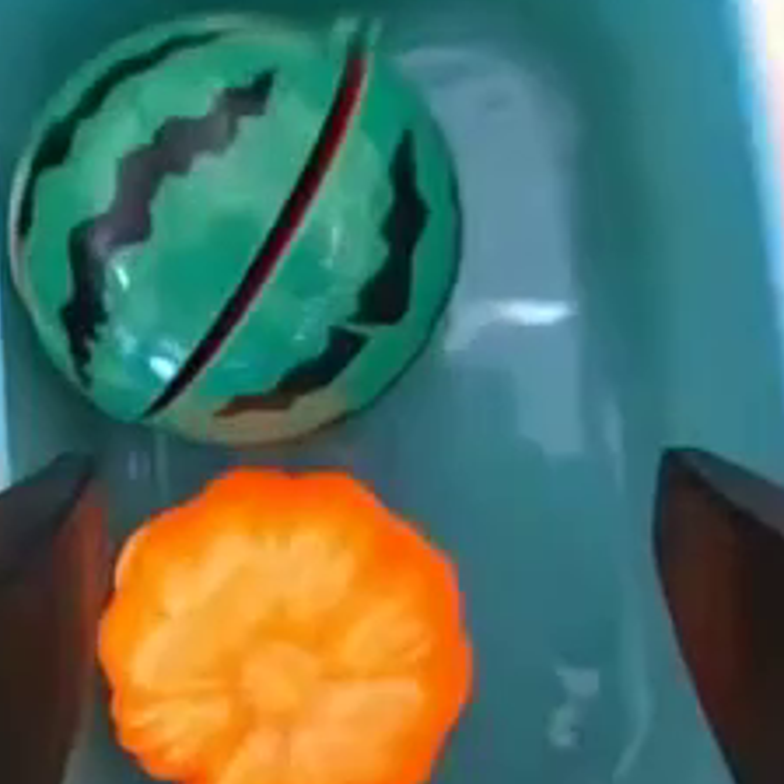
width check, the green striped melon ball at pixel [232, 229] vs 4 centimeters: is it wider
yes
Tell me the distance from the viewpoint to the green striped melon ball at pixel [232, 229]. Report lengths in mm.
About 133 millimeters from the camera.
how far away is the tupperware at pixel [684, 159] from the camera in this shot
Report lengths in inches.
About 5.9 inches.
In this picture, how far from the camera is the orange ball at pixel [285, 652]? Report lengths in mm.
The orange ball at pixel [285, 652] sits about 139 millimeters away.
